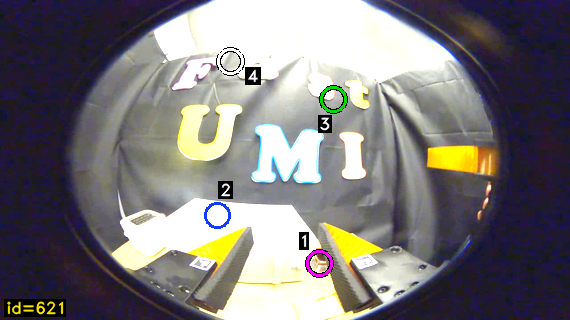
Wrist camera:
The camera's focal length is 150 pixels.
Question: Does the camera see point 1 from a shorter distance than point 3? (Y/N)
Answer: Y

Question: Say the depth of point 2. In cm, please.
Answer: 37.8

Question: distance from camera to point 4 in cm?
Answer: 67.0

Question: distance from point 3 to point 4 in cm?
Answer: 76.0

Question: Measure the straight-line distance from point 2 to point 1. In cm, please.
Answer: 38.3

